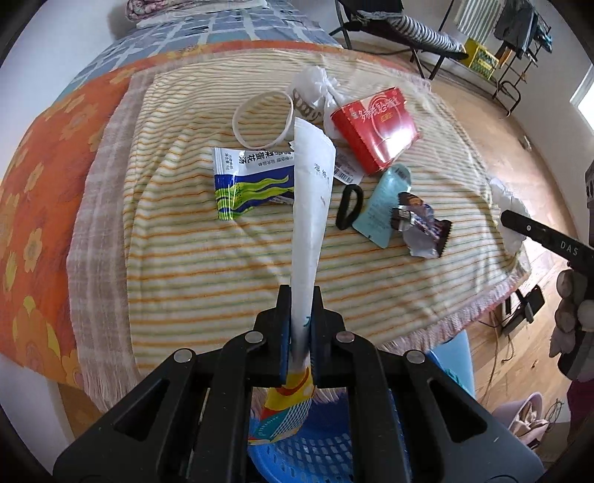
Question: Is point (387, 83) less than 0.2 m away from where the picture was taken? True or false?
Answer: False.

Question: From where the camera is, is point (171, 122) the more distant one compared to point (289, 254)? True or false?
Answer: True.

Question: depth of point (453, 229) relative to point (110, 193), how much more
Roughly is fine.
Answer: 0.05 m.

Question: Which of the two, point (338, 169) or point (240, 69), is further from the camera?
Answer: Point (240, 69).

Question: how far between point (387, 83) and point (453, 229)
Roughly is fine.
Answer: 0.32 m.

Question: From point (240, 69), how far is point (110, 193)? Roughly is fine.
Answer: 0.27 m.

